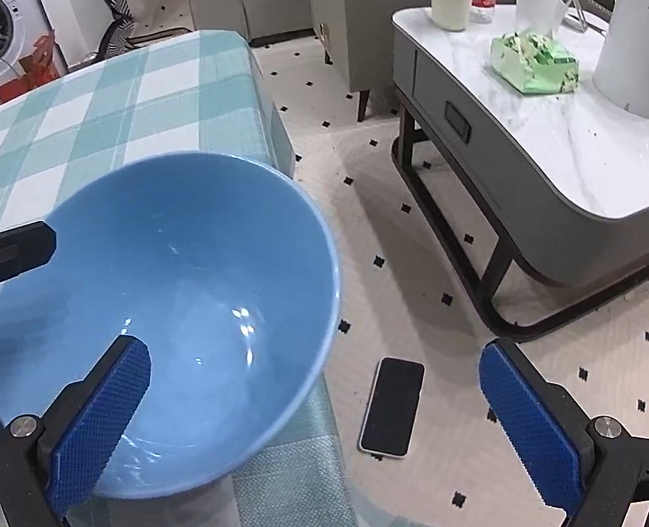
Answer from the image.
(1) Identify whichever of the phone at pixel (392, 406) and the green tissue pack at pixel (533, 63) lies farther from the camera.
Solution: The phone
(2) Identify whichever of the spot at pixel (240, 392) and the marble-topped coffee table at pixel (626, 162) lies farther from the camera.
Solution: The marble-topped coffee table at pixel (626, 162)
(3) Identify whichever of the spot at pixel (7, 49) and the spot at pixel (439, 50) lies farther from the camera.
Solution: The spot at pixel (7, 49)
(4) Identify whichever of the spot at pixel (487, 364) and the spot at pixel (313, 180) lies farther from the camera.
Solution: The spot at pixel (313, 180)
